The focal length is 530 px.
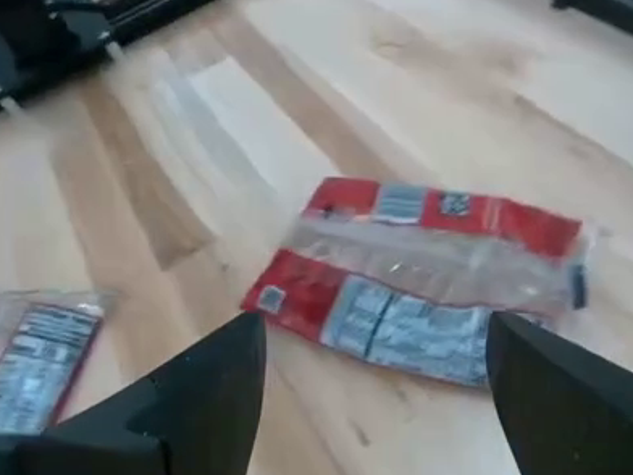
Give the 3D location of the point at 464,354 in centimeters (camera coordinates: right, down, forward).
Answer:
(6.3, 5.0, 21.9)

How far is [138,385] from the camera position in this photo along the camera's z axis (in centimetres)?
7.2

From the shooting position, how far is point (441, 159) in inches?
12.85

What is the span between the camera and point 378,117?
36.2cm

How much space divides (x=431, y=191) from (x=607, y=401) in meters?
0.229

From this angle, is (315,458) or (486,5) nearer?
(315,458)

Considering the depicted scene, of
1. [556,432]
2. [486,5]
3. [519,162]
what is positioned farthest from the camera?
[486,5]

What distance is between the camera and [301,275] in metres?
0.281

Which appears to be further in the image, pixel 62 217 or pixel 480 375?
pixel 62 217

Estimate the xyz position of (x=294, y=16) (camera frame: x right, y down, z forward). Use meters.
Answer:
(-0.019, -0.196, 0.467)

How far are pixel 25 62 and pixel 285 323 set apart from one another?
379 mm

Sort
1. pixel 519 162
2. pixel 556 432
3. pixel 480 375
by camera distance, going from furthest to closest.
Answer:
1. pixel 519 162
2. pixel 480 375
3. pixel 556 432

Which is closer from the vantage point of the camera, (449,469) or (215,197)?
(449,469)

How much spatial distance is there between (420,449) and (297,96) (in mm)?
269

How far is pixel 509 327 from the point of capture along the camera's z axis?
9.4 cm

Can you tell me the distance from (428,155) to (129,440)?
0.974ft

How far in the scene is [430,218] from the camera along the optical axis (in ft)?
0.905

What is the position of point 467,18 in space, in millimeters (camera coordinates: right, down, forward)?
(119, -172, 408)

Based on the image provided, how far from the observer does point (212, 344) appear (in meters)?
0.086

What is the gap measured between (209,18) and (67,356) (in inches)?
13.54

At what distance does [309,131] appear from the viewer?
369 millimetres

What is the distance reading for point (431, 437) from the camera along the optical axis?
9.07 inches

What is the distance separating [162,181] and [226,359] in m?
0.315
